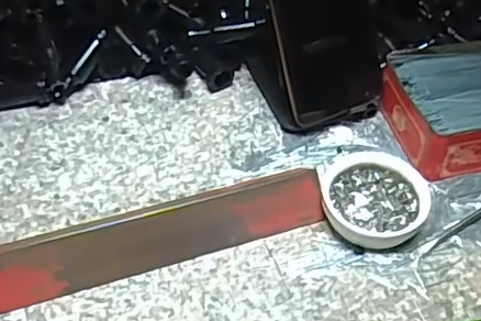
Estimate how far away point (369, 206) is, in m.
0.431
